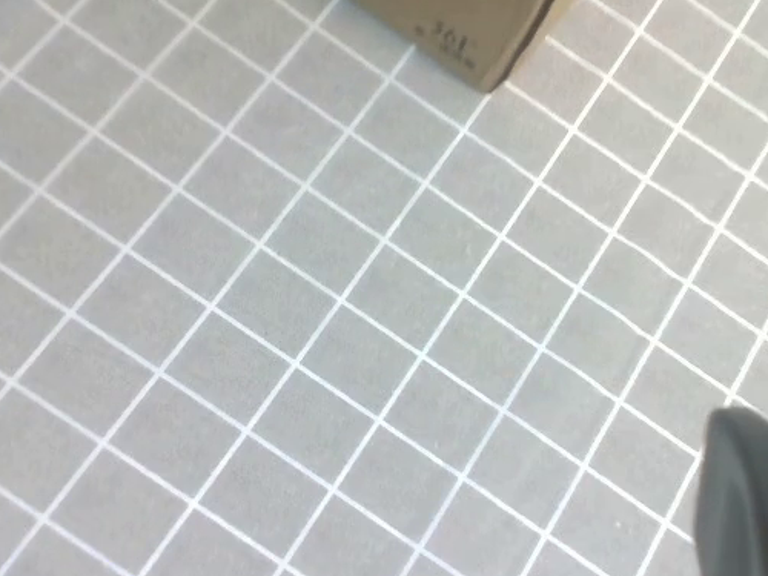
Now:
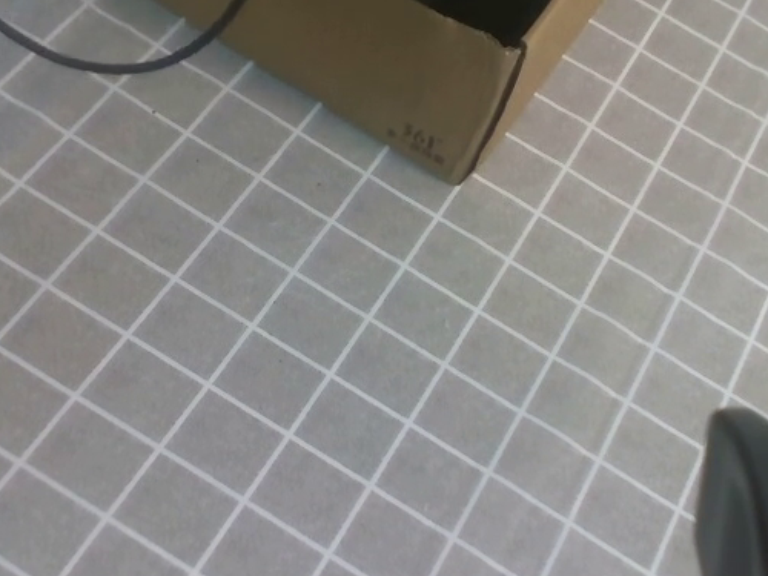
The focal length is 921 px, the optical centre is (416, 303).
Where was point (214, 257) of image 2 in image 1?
[220, 166]
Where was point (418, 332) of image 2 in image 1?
[437, 257]
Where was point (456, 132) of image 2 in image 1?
[491, 38]
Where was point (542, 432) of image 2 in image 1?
[562, 370]
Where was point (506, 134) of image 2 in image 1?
[546, 37]
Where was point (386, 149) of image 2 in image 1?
[411, 50]
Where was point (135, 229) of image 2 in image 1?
[136, 131]
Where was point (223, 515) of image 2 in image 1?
[225, 445]
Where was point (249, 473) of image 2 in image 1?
[253, 402]
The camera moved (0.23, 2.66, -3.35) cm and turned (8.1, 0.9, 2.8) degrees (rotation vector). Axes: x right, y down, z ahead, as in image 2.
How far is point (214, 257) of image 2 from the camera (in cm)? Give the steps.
Match in image 1: (220, 166)
Lens distortion: small
With the camera's turn undone = (220, 166) rotated by (-8.1, -0.9, -2.8) degrees = (204, 307)
Disparity in y = 307 − 257 = 50 px
Pixels from centre = 307 − 303 = 4 px
Depth = (focal length × move down − pixels from centre × move ahead) / disparity = (921 × 2.66 − 4 × (-3.35)) / 50 = (2449.86 − (-13.4)) / 50 = 2463.26 / 50 = 49.3 cm
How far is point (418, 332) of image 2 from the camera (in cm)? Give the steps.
Match in image 1: (437, 257)
Lens distortion: small
With the camera's turn undone = (437, 257) rotated by (-8.1, -0.9, -2.8) degrees = (423, 387)
Disparity in y = 387 − 332 = 55 px
Pixels from centre = 387 − 303 = 84 px
Depth = (focal length × move down − pixels from centre × move ahead) / disparity = (921 × 2.66 − 84 × (-3.35)) / 55 = (2449.86 − (-281.4)) / 55 = 2731.26 / 55 = 49.7 cm
